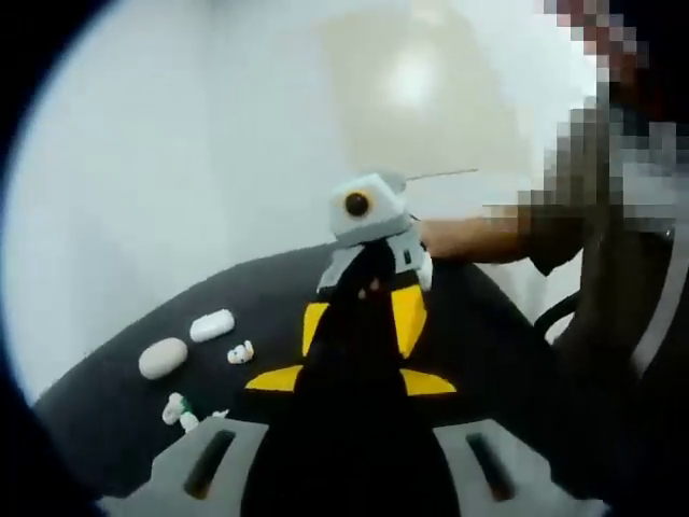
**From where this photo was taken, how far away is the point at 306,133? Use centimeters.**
66.7

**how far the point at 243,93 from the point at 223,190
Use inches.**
15.9

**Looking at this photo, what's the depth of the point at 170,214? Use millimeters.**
522

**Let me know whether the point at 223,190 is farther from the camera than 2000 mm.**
No

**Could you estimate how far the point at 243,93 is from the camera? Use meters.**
0.620

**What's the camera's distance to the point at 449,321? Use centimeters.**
17.3

